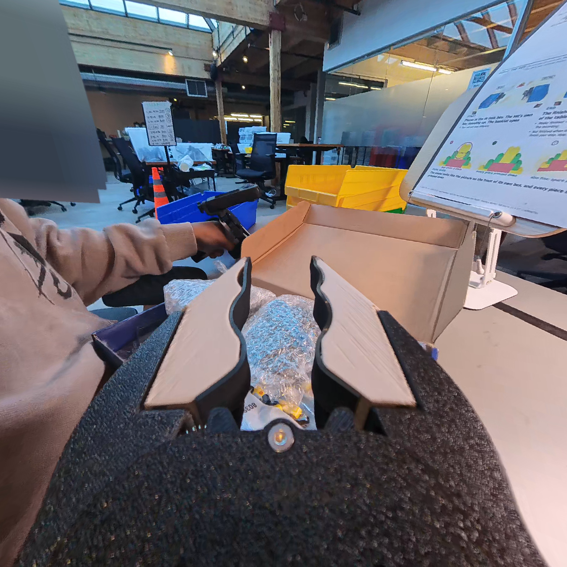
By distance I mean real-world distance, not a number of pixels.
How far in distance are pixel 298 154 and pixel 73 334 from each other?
475.5cm

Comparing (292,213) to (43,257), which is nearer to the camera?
(43,257)

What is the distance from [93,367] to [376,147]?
18.731 ft

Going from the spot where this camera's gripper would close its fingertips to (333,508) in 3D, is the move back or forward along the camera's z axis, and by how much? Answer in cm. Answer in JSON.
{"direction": "back", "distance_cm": 11.1}

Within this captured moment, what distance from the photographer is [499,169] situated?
385mm

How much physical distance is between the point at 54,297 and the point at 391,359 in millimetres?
359

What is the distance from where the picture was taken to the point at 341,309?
0.094 metres

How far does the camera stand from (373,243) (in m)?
0.454

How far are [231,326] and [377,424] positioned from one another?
2.10 inches

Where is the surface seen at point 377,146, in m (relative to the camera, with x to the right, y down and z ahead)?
(1.871, -2.714, 4.717)

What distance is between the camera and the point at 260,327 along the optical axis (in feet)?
0.831

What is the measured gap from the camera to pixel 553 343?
35.5cm

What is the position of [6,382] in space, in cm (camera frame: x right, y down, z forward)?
(-20.7, 7.4, 17.8)

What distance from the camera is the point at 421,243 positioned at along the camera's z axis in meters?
0.432

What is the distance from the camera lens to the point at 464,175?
43.5 centimetres

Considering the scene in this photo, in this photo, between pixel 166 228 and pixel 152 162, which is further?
pixel 152 162

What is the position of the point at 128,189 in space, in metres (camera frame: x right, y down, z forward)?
(-3.073, -1.860, 4.720)

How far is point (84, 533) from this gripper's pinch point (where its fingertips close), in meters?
0.130

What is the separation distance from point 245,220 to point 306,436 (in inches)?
30.07

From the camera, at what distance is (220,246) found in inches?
19.94

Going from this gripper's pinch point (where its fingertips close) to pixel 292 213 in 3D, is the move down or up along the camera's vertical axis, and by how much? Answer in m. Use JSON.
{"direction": "up", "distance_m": 0.136}

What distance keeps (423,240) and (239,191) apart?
0.363 meters

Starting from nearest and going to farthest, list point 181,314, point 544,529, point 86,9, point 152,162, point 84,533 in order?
point 84,533 → point 181,314 → point 544,529 → point 152,162 → point 86,9

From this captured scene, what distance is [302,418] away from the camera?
19.1 cm

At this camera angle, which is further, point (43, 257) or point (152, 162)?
point (152, 162)

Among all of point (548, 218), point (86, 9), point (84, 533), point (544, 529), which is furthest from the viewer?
point (86, 9)

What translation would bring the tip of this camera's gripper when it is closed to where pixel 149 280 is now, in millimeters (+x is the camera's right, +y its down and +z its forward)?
(-263, 8, 316)
